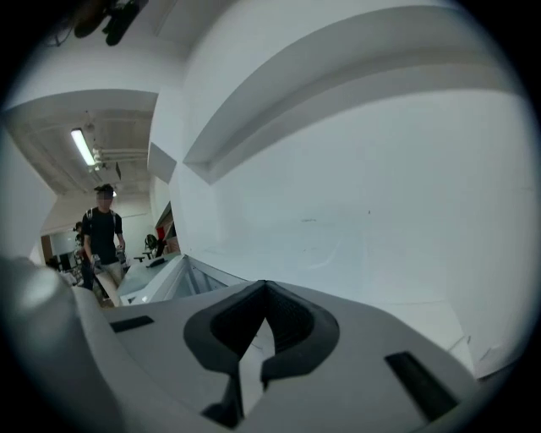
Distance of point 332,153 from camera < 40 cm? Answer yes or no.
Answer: yes
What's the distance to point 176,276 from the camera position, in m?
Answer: 0.306 m
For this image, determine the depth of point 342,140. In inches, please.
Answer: 11.3 in
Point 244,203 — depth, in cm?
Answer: 56.6 cm
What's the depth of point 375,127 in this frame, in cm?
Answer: 22.7 cm
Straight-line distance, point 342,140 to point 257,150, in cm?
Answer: 31.4 cm
